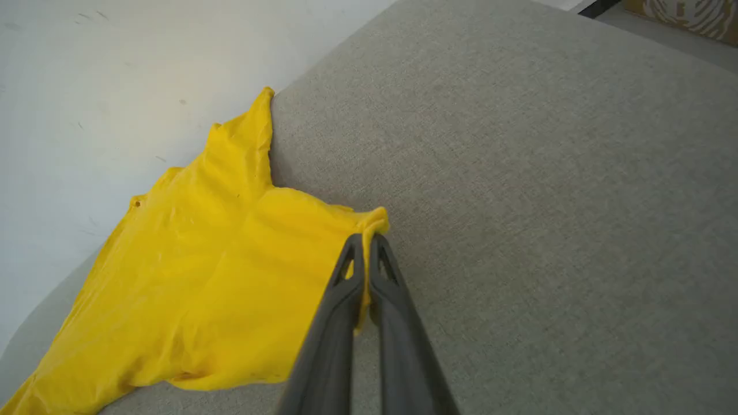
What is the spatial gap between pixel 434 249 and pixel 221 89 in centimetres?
49.6

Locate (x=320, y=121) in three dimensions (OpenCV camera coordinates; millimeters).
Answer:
(-51, -93, 315)

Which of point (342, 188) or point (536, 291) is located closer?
point (536, 291)

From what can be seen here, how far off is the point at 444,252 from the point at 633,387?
9.8 centimetres

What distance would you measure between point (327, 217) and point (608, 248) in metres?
0.147

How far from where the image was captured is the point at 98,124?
1.536 ft

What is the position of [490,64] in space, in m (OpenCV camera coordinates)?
(0.105, -0.120, 0.239)

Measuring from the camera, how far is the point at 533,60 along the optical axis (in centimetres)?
21.9

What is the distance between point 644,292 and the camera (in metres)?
0.120

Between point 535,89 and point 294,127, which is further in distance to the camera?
point 294,127

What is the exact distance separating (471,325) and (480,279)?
24 millimetres

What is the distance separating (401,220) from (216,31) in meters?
0.453

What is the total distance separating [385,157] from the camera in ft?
0.770

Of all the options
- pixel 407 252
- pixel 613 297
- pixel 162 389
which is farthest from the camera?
pixel 162 389

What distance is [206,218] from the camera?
0.916 feet

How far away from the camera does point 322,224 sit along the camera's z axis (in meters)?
0.176

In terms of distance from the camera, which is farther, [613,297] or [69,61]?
[69,61]

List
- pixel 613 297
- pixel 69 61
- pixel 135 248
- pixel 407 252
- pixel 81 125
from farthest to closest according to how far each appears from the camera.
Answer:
pixel 81 125 → pixel 69 61 → pixel 135 248 → pixel 407 252 → pixel 613 297

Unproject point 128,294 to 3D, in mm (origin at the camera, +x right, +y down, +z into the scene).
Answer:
(-231, 86, 269)

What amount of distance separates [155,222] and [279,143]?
163mm

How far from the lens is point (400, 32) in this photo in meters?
0.347

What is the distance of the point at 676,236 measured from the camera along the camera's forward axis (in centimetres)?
12.5

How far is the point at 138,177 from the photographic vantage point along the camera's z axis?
55.5 cm
